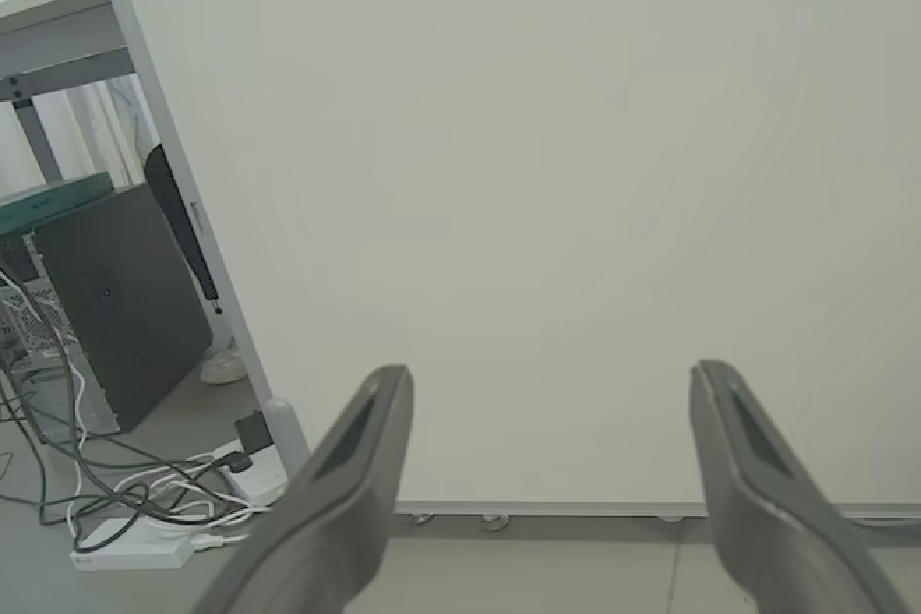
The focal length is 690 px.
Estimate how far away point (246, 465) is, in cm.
117.0
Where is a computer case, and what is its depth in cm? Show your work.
Position in the image: (99, 265)
Edges: (48, 222), (138, 420)
Apparent span = sqrt((138 - 48)^2 + (420 - 222)^2) = 217 px
Physical span: about 45.2 cm
Distance from the camera = focal length * physical span / apparent span = 690 * 45.2 / 217 = 143.7 cm
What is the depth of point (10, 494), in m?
1.265
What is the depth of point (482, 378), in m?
0.803
